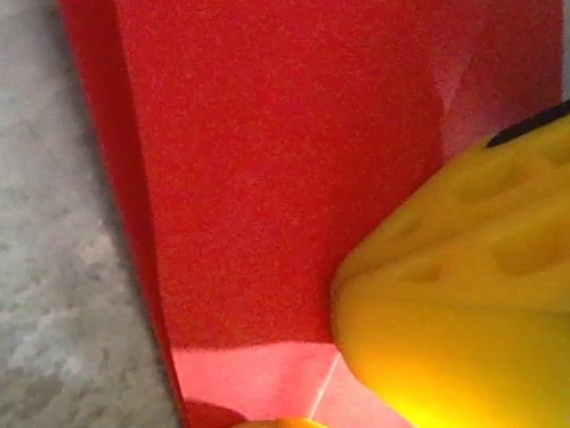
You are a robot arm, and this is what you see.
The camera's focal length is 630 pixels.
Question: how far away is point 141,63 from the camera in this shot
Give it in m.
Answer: It's 0.065 m away.

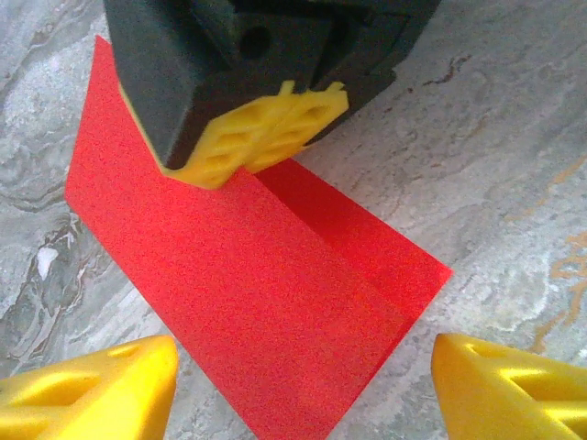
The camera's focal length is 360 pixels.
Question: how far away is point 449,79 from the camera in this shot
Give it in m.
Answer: It's 0.118 m away.

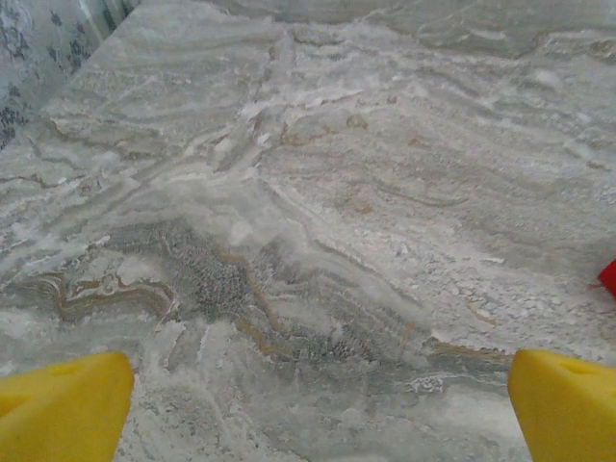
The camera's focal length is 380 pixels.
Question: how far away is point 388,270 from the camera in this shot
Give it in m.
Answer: It's 0.177 m away.

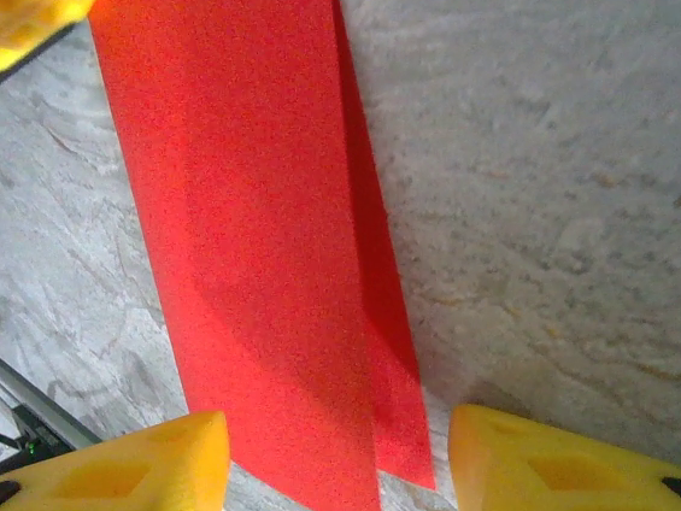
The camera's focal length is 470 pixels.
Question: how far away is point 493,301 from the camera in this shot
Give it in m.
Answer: It's 0.083 m away.

